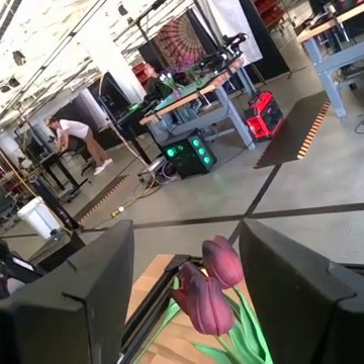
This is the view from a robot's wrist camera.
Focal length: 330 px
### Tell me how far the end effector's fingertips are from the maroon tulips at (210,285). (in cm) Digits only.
16.9

